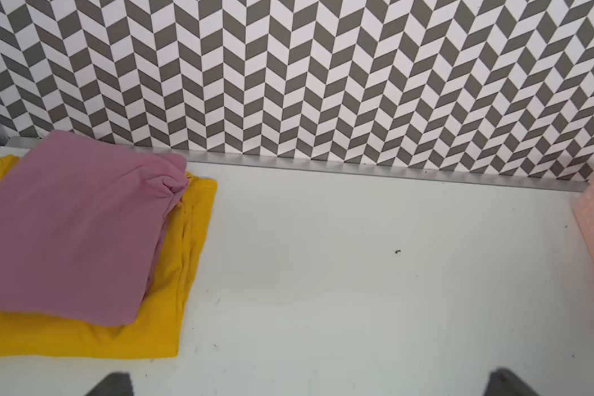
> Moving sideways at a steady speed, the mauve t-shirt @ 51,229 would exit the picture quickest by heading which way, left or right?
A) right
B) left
B
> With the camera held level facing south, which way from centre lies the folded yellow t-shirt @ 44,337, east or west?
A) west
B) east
B
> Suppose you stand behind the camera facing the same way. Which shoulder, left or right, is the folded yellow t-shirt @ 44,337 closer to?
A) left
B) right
A
